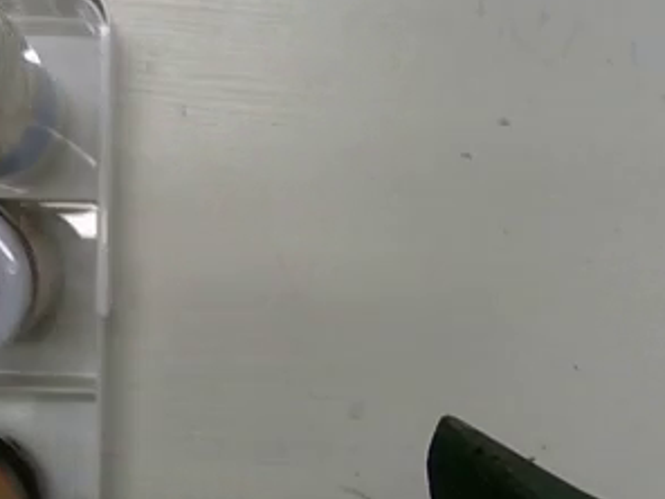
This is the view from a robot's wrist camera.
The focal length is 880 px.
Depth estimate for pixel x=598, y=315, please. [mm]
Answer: Roughly 424 mm.
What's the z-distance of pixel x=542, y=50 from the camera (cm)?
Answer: The depth is 41.9 cm.
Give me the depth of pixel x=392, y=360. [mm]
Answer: Close to 410 mm.
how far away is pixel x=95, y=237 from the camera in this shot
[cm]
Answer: Close to 38.6 cm.
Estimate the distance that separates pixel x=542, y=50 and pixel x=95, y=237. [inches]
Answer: Close to 8.5 in.
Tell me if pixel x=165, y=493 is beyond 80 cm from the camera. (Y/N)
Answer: N.
